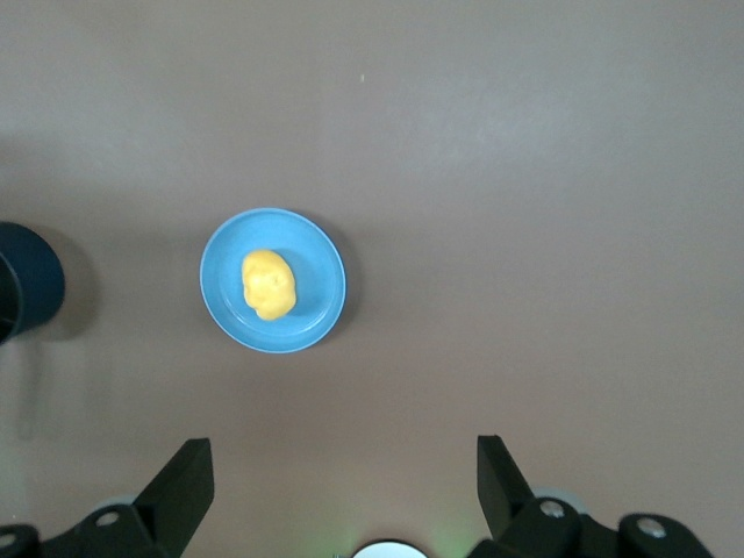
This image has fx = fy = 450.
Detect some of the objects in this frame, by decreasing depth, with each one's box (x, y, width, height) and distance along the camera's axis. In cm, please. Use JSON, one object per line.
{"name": "blue plate", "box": [200, 208, 145, 145], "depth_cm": 59.3}
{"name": "dark blue cup", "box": [0, 222, 65, 122], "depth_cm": 58.2}
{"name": "yellow clay lump", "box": [242, 250, 54, 71], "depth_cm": 56.1}

